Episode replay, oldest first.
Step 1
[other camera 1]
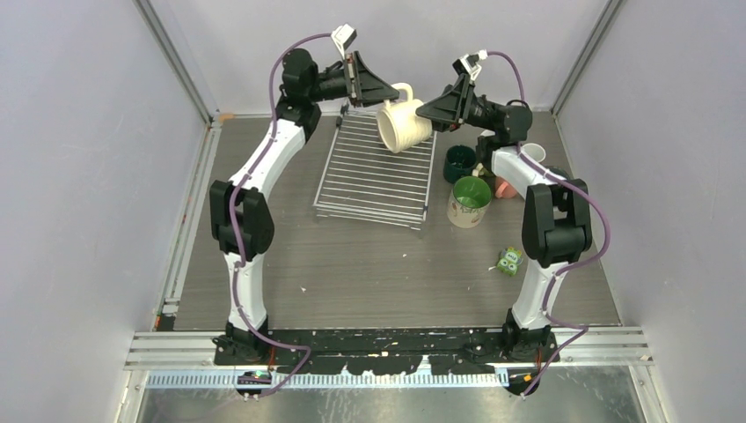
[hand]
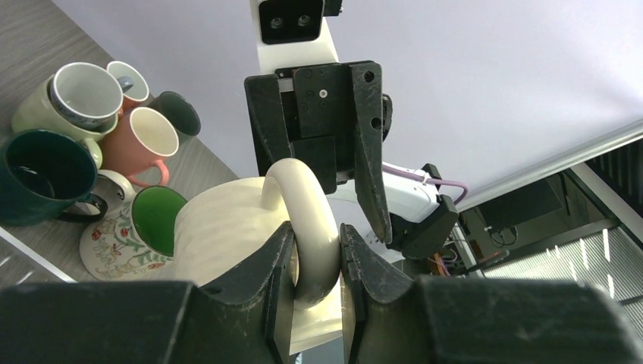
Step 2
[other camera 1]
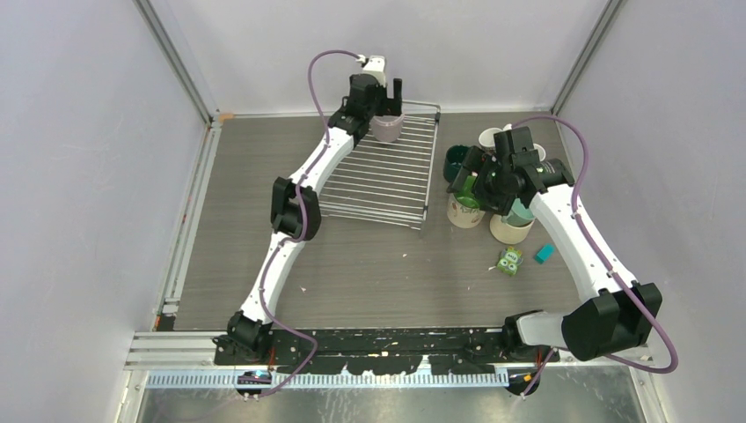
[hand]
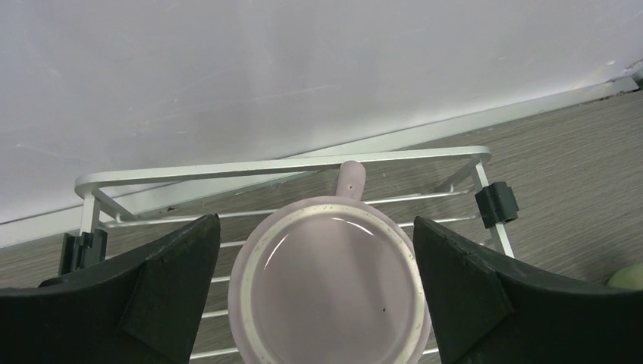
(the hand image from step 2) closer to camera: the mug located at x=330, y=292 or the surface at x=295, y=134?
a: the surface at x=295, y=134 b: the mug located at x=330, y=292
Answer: b
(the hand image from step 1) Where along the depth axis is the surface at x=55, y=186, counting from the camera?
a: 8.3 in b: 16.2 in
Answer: b
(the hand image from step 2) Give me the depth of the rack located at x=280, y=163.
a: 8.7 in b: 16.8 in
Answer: a
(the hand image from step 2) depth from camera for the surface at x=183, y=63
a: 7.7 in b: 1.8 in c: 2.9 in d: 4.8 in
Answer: a
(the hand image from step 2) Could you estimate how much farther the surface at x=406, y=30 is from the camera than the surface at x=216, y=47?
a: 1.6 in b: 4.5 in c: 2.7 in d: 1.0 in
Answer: a
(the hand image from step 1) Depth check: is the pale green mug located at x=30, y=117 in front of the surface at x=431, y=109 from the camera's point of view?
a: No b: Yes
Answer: b
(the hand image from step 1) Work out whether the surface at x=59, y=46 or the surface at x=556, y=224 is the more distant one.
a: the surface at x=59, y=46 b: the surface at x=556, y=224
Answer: b
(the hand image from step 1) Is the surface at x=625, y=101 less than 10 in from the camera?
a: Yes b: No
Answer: b
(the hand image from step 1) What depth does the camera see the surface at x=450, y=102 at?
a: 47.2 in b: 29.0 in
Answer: b
